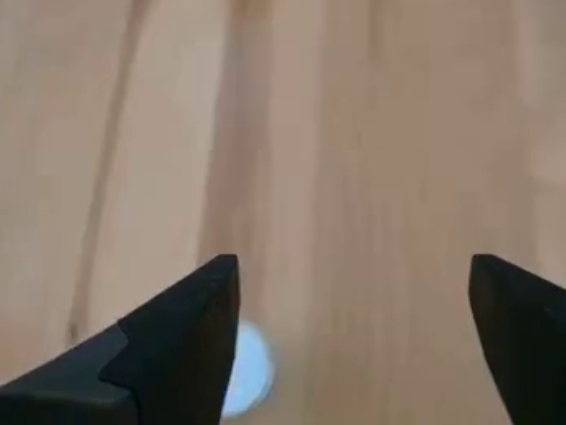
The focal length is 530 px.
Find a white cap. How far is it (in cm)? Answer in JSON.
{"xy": [254, 363], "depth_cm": 19.1}
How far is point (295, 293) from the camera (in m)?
0.211
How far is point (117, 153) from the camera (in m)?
0.228
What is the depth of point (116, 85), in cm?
23.9
